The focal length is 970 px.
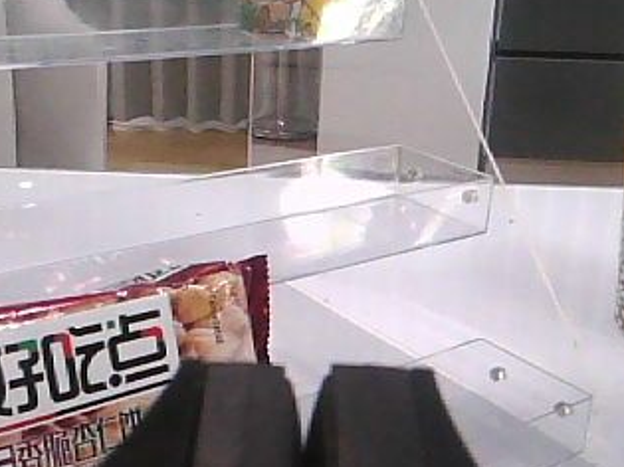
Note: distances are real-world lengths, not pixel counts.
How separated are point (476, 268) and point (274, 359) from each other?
0.223 meters

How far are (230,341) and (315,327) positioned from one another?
258 millimetres

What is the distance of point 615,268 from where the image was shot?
2.464 ft

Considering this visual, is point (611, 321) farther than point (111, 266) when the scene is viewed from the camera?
Yes

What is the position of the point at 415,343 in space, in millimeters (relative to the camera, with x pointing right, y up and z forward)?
(65, -70, 619)

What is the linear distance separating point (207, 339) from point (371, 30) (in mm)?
240

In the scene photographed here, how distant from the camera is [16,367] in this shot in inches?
12.96

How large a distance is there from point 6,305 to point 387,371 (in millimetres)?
258

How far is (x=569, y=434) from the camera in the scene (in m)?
0.512

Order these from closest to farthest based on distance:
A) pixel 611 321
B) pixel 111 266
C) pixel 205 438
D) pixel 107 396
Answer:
pixel 205 438
pixel 107 396
pixel 111 266
pixel 611 321

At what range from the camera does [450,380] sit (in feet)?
1.867

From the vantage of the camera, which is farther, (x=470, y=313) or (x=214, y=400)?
(x=470, y=313)

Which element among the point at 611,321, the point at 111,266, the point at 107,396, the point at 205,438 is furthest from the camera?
the point at 611,321

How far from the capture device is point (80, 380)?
0.341 metres

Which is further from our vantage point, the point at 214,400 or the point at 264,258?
the point at 264,258

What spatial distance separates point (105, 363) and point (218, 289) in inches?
2.09

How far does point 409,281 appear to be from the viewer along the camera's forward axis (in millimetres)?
712

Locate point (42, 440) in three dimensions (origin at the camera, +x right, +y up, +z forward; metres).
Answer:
(-0.092, -0.070, 0.333)

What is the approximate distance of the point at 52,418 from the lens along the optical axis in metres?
0.336

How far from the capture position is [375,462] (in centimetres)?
9.2

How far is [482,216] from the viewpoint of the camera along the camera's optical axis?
52.5cm

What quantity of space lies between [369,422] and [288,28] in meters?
0.416

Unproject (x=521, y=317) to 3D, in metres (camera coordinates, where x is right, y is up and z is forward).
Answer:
(0.142, -0.057, 0.660)
